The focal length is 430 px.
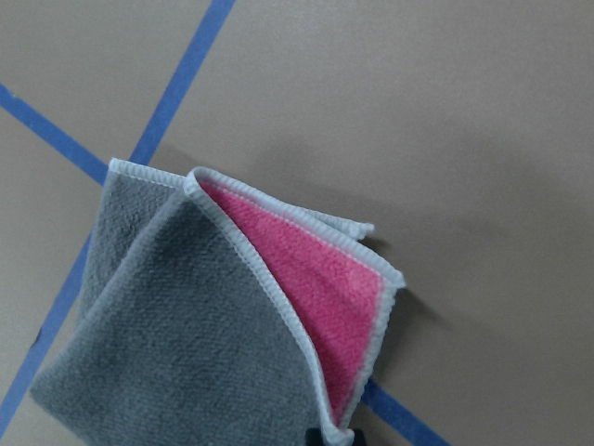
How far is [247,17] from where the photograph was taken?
0.177 m

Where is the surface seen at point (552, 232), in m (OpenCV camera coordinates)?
(0.087, 0.004, 0.145)

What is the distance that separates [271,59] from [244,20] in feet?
0.069

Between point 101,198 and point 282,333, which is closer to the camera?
point 282,333

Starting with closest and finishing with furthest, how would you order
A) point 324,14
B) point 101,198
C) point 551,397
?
point 551,397, point 324,14, point 101,198

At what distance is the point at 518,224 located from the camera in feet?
0.486

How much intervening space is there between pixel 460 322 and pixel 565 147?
0.070 meters

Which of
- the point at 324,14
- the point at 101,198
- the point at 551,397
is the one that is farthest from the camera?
the point at 101,198

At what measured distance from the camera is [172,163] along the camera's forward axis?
191 millimetres

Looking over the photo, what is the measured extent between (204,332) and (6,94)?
0.167 m

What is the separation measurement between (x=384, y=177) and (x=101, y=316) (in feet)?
0.420

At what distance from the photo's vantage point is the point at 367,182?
0.164 meters

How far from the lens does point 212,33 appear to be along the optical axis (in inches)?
7.20

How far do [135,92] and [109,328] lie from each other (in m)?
0.105

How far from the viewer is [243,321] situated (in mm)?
167

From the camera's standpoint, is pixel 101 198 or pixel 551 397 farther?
pixel 101 198

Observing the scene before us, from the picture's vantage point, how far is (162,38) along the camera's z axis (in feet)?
0.626

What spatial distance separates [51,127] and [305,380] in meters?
0.173

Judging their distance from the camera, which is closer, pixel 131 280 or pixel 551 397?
pixel 551 397

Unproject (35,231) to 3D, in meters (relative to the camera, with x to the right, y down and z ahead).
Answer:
(-0.134, 0.005, 0.219)

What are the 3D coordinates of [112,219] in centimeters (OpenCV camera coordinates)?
(-8.1, -0.1, 18.8)

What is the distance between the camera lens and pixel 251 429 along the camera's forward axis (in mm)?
170

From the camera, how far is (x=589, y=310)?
0.466 feet
